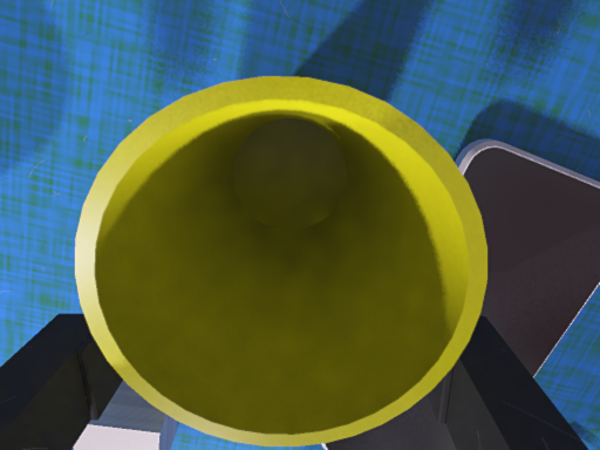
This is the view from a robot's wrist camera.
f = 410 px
How far apart, point to point, are the phone located at (x=524, y=270) and the point at (x=445, y=445)? I need it in cm. Return JSON. -> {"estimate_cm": 8.8}
What's the depth to the cup located at (x=280, y=261)? I need it in cm. Return JSON. -> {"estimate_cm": 13.0}
From the camera, how far is the phone located at (x=524, y=270)? I need it in cm. Return JSON. -> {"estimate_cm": 15.1}
How far apart are the cube located at (x=129, y=425) and the cup located at (x=280, y=261) in real space, point to point? I need it in cm. Return JSON. -> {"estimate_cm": 8.5}
From this vantage point, how far off is the cube located at (x=129, y=425)? I need it in cm. Return JSON. -> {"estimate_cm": 14.8}
What distance is the point at (x=406, y=100) from the camera at? I need it in cm. Return JSON. -> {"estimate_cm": 13.8}
what depth is the point at (x=500, y=268) at
I need it in cm. Return JSON. -> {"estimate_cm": 15.1}
